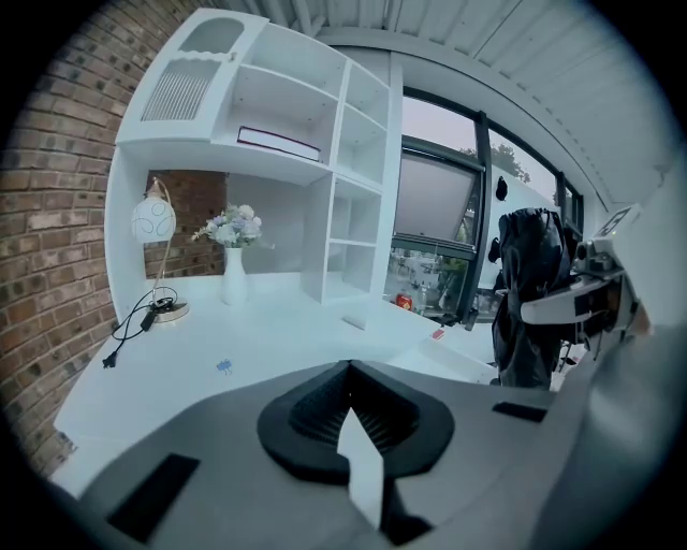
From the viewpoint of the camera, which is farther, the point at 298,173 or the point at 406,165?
the point at 406,165

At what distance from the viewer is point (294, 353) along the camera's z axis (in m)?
0.330

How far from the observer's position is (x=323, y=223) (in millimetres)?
585

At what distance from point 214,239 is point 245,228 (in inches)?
4.39

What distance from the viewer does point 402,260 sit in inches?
53.10

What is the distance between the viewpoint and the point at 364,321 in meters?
0.469

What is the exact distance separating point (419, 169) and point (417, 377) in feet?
5.148

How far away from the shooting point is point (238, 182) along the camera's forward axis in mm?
879

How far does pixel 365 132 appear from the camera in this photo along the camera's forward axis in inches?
24.91

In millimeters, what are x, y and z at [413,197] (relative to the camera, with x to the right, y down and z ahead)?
(559, -680, 1218)

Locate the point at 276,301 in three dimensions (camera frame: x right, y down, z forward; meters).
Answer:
(-0.273, 0.090, 0.595)

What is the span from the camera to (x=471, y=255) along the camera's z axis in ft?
4.018

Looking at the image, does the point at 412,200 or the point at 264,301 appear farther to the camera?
the point at 412,200

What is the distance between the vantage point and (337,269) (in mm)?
968

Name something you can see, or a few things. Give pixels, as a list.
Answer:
- umbrella [529,292]

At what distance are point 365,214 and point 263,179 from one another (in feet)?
2.424

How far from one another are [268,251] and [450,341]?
151.9cm

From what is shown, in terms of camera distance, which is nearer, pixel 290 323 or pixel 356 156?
pixel 290 323
